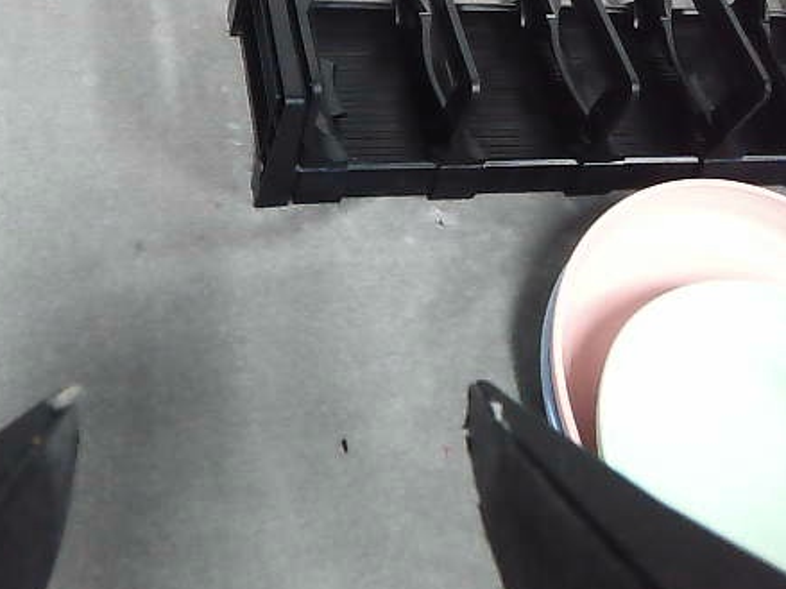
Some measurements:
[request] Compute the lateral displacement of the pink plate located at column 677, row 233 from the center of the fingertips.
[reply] right by 19.1 cm
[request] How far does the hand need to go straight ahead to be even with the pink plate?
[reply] 25.8 cm
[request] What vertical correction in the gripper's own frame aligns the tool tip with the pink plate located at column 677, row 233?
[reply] down by 7.4 cm
